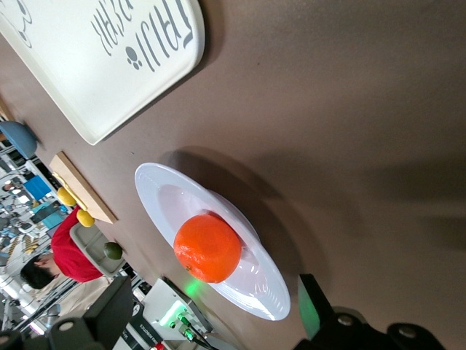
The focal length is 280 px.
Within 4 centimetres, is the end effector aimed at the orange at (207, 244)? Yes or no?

yes

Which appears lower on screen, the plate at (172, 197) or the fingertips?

the fingertips

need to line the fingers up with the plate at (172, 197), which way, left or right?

left

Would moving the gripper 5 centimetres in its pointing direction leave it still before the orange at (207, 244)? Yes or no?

yes

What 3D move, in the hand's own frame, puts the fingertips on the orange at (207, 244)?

0.015 metres to the left, 0.022 metres down, 0.117 metres forward

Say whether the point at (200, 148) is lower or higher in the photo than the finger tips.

higher

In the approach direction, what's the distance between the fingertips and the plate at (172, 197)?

0.170 metres

